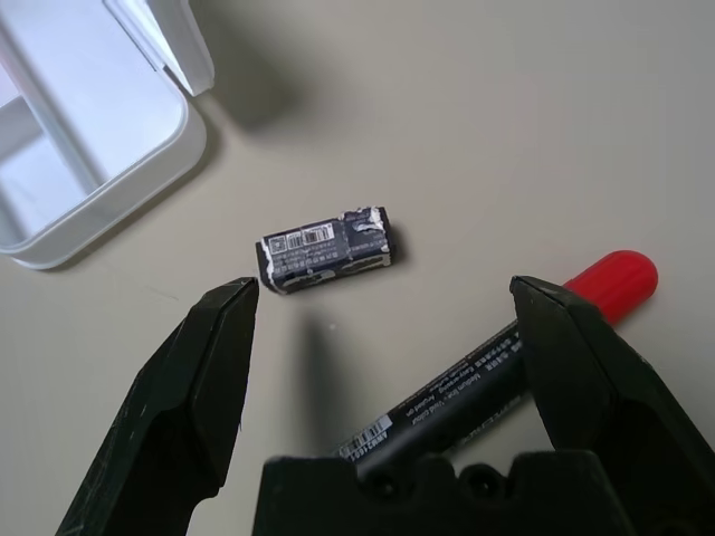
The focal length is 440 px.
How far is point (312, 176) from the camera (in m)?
0.15
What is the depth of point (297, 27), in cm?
17.9
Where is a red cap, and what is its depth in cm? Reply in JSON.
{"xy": [617, 284], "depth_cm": 12.5}
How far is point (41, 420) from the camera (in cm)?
13.9
